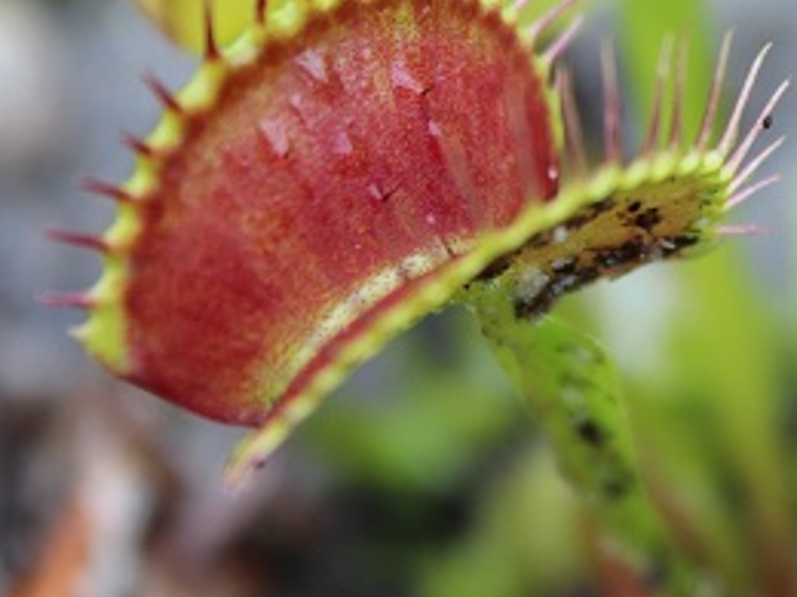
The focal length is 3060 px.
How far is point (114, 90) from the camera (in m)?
0.161
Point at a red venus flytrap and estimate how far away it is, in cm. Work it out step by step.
Pixel: (384, 182)
Edges: (84, 304), (758, 59)
Apparent size = √((758 − 84)² + (304 − 59)²) = 717 px
Physical size ≈ 2.4 cm
Depth = focal length × physical size ÷ apparent size = 3060 × 2.4 ÷ 717 = 10.2 cm
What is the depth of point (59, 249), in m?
0.153
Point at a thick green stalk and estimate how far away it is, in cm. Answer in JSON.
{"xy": [672, 7], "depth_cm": 13.7}
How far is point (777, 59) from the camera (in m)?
0.170
